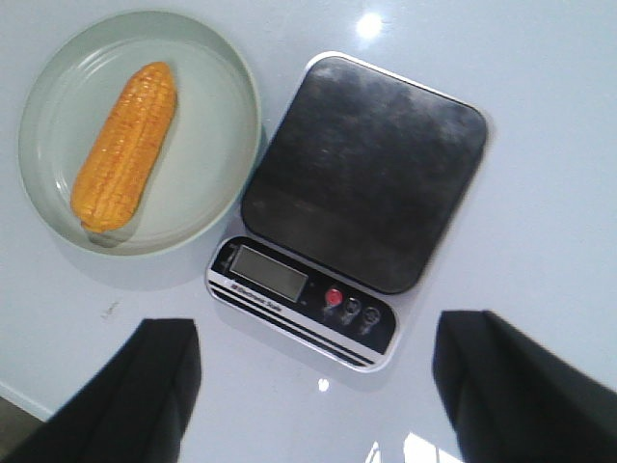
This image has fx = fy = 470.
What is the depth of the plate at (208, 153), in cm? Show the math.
Real span ≈ 19.7 cm
Opposite edges: (19, 133), (260, 133)
Span in the image = 260 − 19 = 241 px
Depth = focal length × real span ÷ span in the image = 470 × 19.7 ÷ 241 = 38.4 cm
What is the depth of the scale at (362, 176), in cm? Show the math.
Real span ≈ 19.8 cm
Opposite edges: (289, 335), (405, 79)
Span in the image = √((405 − 289)² + (335 − 79)²) = 281 px
Depth = focal length × real span ÷ span in the image = 470 × 19.8 ÷ 281 = 33.1 cm
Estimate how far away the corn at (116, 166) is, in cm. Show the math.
Real span ≈ 13.5 cm
Opposite edges: (91, 230), (159, 62)
Span in the image = √((159 − 91)² + (230 − 62)²) = 181 px
Depth = focal length × real span ÷ span in the image = 470 × 13.5 ÷ 181 = 35.1 cm
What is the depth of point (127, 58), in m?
0.395
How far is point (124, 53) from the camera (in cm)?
39.5
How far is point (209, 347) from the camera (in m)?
0.368
